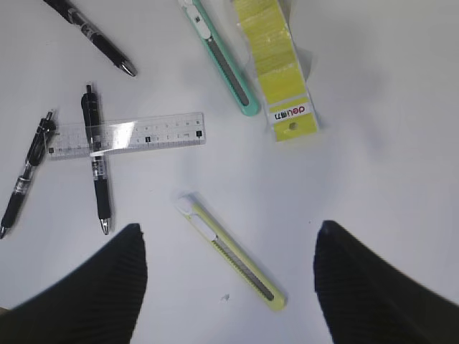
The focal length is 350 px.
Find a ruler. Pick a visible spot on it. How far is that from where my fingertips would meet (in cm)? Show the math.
Where the fingertips would meet: pixel (227, 232), depth ≈ 12.1 cm
Ruler: pixel (176, 130), depth ≈ 32.9 cm
Forward = object depth - fingertip depth = 32.9 - 12.1 = 20.8 cm
Right of the fingertips ≈ -5.0 cm
Down from the fingertips ≈ -5.2 cm
Straight-line distance = sqrt(forward^2 + right^2 + down^2) = sqrt(20.8^2 + (-5.0)^2 + (-5.2)^2) = 22.0 cm
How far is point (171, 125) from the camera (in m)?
0.330
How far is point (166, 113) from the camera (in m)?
0.333
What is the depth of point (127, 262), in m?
0.100
